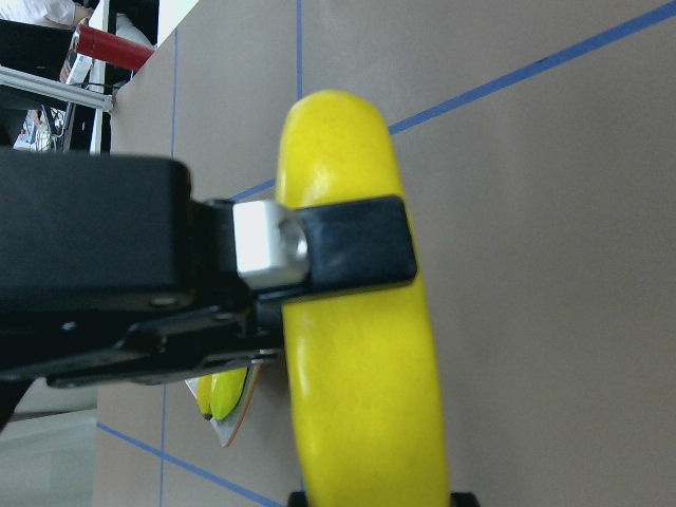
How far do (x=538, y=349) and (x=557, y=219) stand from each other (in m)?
0.095

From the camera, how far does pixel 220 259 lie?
99 mm

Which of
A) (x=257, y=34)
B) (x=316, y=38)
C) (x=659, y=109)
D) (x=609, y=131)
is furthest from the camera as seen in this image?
(x=257, y=34)

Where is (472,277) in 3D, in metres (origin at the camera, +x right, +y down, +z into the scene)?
(0.110, 0.021, 0.398)

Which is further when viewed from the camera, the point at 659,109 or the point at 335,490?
the point at 659,109

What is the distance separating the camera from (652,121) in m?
0.307

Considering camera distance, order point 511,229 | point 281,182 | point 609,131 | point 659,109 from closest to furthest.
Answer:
point 281,182, point 659,109, point 609,131, point 511,229

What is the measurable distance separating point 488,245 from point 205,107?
1.974 ft

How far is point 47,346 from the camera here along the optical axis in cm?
10.3

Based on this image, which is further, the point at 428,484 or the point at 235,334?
the point at 235,334

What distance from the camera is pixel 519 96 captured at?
0.380 m

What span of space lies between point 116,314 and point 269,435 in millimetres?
541

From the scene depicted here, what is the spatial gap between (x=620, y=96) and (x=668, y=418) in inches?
8.10

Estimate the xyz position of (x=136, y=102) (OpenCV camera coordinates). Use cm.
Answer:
(-45.8, -33.8, 110.6)

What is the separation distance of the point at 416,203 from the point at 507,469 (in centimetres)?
23.2

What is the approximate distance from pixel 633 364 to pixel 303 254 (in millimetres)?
283

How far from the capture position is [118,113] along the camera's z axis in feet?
3.966

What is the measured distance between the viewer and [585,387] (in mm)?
325

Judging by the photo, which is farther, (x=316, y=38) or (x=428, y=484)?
(x=316, y=38)

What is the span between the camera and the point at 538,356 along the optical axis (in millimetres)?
351

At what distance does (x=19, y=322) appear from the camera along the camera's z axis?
0.302 ft

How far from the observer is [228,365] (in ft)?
0.539

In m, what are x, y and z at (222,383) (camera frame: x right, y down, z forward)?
(-0.127, 0.144, 0.532)
